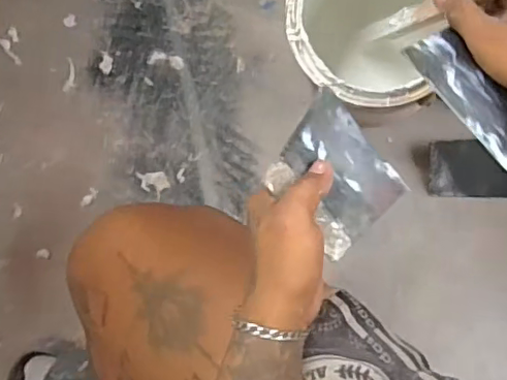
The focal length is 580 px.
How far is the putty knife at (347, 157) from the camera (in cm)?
44.1
